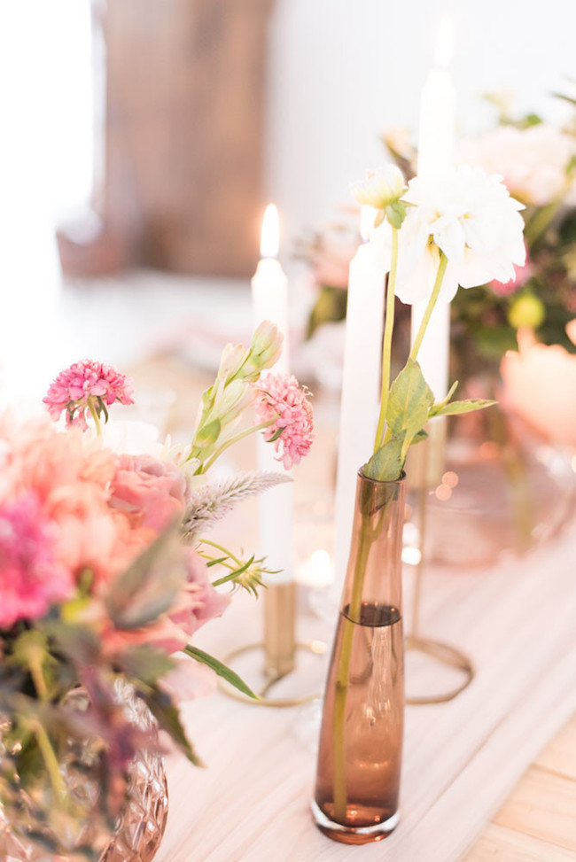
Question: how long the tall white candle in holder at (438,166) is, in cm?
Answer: 24.1 cm.

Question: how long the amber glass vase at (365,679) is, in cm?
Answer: 19.7 cm.

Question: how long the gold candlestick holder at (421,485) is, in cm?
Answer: 19.5 cm.

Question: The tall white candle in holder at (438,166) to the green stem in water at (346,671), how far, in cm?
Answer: 32.4 cm.

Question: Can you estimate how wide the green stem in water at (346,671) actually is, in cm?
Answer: 0.6 cm.

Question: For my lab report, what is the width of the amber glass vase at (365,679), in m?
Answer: 0.041 m.

